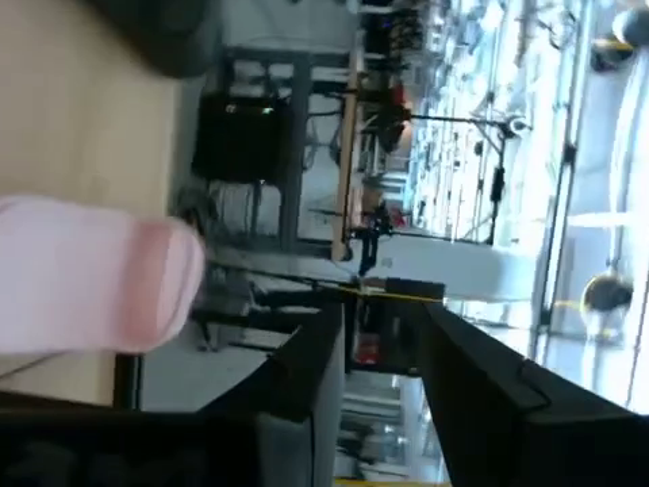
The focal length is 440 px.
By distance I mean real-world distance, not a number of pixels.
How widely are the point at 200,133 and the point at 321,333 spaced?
8.356 ft

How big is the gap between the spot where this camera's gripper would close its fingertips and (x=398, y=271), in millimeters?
3407

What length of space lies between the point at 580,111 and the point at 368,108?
1629mm

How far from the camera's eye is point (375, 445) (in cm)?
521.5

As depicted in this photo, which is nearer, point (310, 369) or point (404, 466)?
point (310, 369)

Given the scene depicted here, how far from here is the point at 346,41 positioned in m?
4.290

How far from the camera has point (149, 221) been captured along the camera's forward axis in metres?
0.305

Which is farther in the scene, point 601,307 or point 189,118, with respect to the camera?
point 601,307

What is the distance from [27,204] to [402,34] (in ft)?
13.714

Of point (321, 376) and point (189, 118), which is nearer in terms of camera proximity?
point (321, 376)

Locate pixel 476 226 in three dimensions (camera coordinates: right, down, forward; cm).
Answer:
(116.1, -12.9, 329.9)

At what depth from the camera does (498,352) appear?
2.95 inches

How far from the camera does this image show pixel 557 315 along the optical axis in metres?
3.297

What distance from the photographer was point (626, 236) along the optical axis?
9.410 feet

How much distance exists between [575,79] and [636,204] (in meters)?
1.033

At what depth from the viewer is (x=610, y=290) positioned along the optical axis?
2.920 metres

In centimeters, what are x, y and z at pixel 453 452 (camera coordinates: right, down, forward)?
(2.4, 3.9, 8.0)

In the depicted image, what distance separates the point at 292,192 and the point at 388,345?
1.111 metres

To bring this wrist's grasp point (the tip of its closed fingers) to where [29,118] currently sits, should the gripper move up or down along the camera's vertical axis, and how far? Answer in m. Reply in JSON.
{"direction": "up", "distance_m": 0.089}

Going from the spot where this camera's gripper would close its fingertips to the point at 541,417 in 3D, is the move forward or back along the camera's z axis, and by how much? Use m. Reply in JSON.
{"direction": "back", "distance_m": 0.054}

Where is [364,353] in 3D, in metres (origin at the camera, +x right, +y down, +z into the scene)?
(0.251, 0.689, 2.725)

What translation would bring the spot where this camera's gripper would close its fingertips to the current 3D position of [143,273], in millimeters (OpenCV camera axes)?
(-137, 2, 194)

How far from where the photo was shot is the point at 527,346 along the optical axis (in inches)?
132.18

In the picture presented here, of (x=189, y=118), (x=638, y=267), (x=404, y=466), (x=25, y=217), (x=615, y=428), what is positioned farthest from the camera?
(x=404, y=466)

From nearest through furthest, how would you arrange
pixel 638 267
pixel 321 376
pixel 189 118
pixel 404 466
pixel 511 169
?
1. pixel 321 376
2. pixel 189 118
3. pixel 638 267
4. pixel 511 169
5. pixel 404 466

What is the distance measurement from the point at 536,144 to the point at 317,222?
1.781 metres

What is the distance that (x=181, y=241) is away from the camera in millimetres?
309
